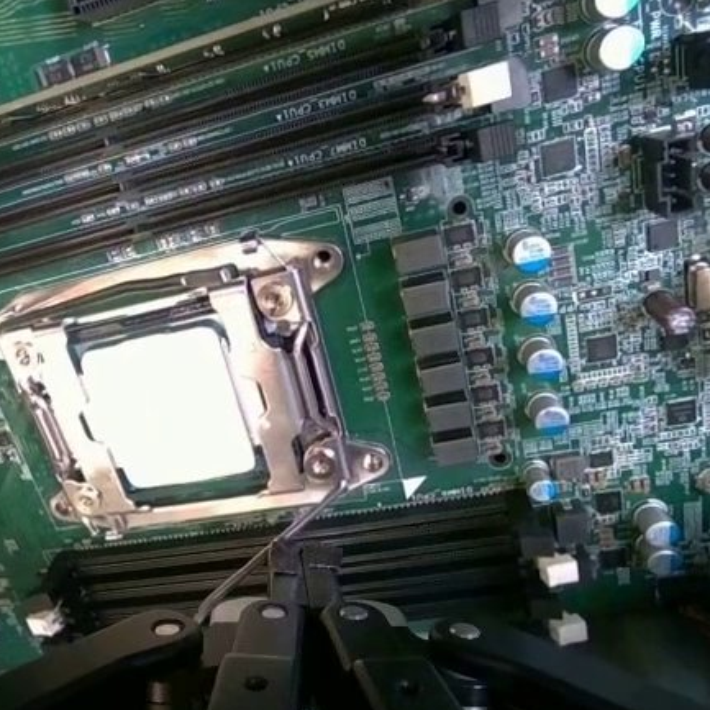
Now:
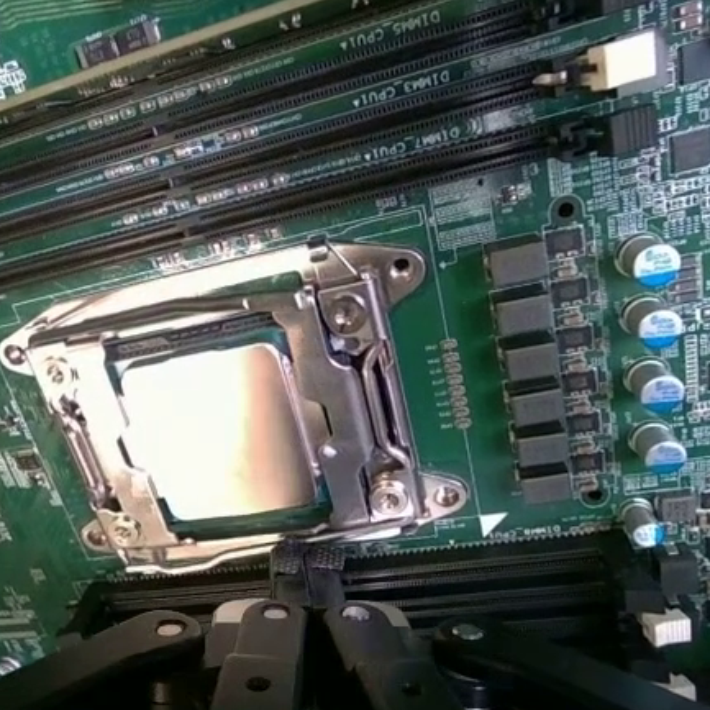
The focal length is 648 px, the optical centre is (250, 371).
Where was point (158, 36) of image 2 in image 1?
[108, 60]
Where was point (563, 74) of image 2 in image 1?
[443, 94]
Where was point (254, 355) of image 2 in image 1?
[198, 337]
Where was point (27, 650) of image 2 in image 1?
[1, 617]
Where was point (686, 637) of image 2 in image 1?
[574, 577]
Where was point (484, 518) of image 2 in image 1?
[406, 482]
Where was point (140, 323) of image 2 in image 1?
[97, 311]
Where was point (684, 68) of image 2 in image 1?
[547, 89]
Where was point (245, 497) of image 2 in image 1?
[194, 466]
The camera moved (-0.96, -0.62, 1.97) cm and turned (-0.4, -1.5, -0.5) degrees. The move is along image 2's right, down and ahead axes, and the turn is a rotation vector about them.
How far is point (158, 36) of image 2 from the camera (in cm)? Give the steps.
In image 1: (108, 60)
Lens distortion: small
With the camera's turn undone = (108, 60) rotated by (0.4, 1.5, 0.5) degrees = (128, 55)
Parallax in x = 128 - 158 = -30 px
Pixels from centre = 128 - 250 = -122 px
Depth = (focal length * move right - pixels from centre * move ahead) / parallax = (648 * (-0.96) - (-122) * 1.97) / (-30) = (-622.08 - (-240.34)) / (-30) = -381.74 / (-30) = 12.7 cm
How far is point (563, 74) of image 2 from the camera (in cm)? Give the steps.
In image 1: (443, 94)
Lens distortion: small
With the camera's turn undone = (443, 94) rotated by (0.4, 1.5, 0.5) degrees = (465, 88)
Parallax in x = 465 - 563 = -98 px
Pixels from centre = 465 - 250 = 215 px
Depth = (focal length * move right - pixels from centre * move ahead) / parallax = (648 * (-0.96) - 215 * 1.97) / (-98) = (-622.08 - 423.55) / (-98) = -1045.63 / (-98) = 10.7 cm
